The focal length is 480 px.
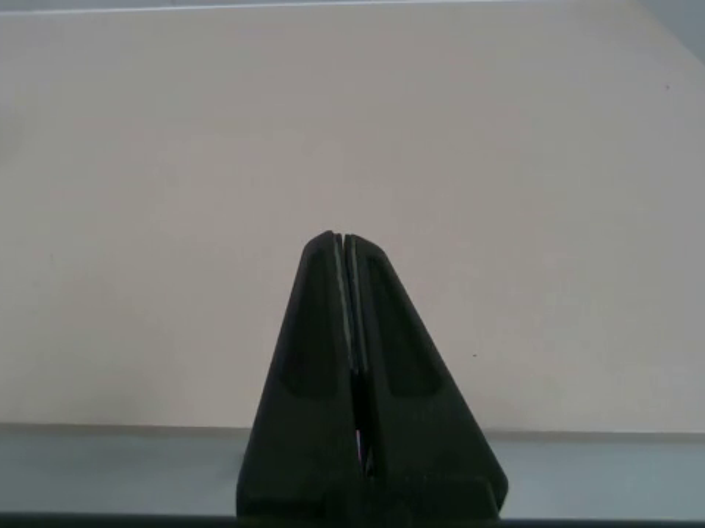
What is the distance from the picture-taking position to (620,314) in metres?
0.321

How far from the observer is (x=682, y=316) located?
0.322 meters

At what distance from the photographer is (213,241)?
0.340m

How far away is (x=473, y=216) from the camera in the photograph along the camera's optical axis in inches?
14.53

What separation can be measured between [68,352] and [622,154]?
1.452 feet

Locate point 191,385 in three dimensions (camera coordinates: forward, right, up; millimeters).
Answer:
(274, -95, -71)

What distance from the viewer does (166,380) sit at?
27.4 cm

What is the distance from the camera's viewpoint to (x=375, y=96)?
463 millimetres

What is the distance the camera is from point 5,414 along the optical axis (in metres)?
0.253

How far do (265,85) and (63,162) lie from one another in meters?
0.200

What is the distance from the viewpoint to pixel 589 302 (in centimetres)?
32.5

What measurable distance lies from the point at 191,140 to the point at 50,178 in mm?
120

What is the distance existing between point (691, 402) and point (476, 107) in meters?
0.288

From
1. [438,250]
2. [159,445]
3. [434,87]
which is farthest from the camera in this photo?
[434,87]

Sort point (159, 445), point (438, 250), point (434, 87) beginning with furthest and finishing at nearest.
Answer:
point (434, 87) > point (438, 250) > point (159, 445)

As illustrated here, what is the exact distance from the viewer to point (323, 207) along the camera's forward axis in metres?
0.367

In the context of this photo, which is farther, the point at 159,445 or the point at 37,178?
the point at 37,178

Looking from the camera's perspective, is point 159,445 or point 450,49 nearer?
point 159,445

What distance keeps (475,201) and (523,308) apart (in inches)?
3.83

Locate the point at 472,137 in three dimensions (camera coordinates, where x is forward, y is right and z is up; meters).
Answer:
(0.428, 0.101, 0.110)

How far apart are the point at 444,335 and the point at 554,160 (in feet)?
0.657

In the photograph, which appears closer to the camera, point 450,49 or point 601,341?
point 601,341

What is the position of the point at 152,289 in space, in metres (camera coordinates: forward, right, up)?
(0.312, -0.135, -0.017)
